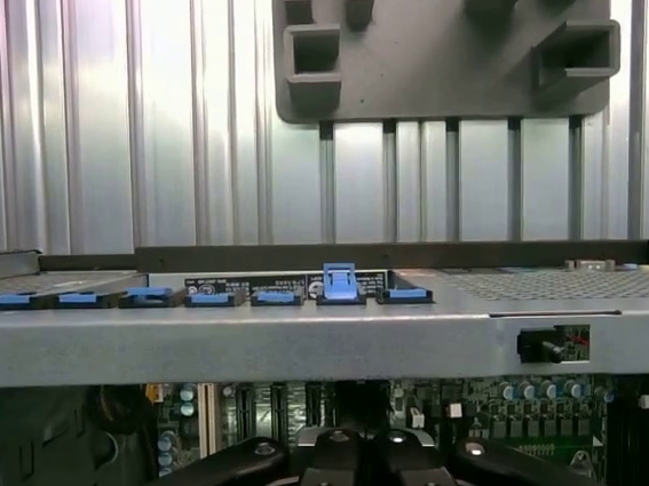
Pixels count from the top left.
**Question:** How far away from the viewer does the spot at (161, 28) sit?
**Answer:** 0.283 meters

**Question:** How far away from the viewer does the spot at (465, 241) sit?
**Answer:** 0.284 meters

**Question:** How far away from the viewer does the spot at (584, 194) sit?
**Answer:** 0.285 meters

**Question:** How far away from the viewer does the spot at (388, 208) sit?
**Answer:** 0.286 meters

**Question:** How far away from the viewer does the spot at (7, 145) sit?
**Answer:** 0.285 meters

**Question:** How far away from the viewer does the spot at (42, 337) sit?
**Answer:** 0.116 meters

